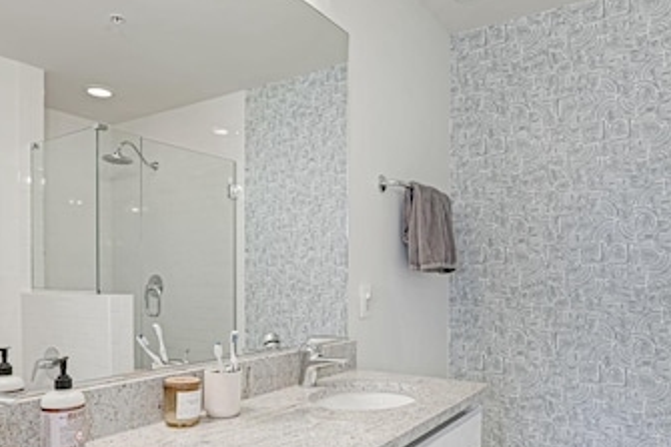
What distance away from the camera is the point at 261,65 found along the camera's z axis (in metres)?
1.73

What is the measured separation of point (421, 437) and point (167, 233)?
0.83 m

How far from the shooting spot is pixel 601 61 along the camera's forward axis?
8.15 ft

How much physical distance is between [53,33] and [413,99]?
5.28 feet

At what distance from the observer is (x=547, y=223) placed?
8.22 feet

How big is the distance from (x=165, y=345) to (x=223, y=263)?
1.09ft

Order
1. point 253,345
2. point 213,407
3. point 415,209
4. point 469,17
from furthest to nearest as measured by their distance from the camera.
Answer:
1. point 469,17
2. point 415,209
3. point 253,345
4. point 213,407

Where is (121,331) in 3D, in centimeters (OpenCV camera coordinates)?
(-50, 26, 122)

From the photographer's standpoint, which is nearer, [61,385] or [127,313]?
[61,385]

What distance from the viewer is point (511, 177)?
262 cm

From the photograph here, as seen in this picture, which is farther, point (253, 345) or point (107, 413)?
point (253, 345)

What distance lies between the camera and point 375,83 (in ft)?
7.15

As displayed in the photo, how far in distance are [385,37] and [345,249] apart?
0.93 m

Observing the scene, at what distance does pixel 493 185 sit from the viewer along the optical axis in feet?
8.73

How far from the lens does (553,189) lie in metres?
2.51

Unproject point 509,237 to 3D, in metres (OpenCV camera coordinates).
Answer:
(0.84, 0.08, 2.59)

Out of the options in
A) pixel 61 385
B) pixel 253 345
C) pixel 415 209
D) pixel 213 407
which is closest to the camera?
pixel 61 385

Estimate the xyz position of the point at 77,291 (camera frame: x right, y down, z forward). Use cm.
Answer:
(-55, 15, 113)

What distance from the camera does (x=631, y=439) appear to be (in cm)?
222

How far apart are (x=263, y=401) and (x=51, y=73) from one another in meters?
0.94

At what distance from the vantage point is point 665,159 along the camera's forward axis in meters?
2.30

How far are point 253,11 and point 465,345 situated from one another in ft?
5.92

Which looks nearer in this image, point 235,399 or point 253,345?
point 235,399
